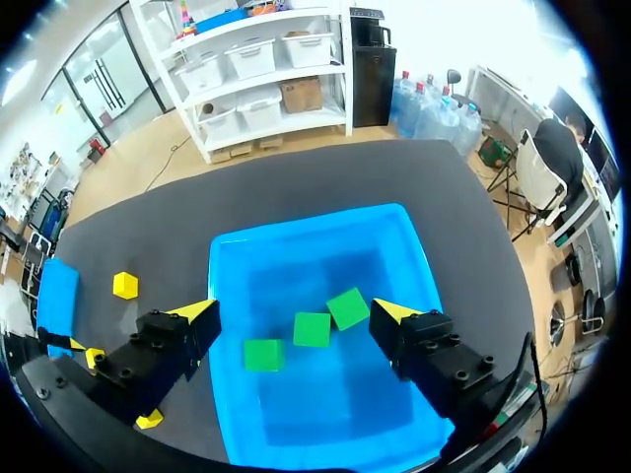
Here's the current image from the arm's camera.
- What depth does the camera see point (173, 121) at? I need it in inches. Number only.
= 82.5
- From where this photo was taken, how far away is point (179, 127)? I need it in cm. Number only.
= 193.0
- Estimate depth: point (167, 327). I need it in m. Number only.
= 0.059
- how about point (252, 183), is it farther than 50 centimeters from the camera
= No.
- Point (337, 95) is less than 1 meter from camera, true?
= No.
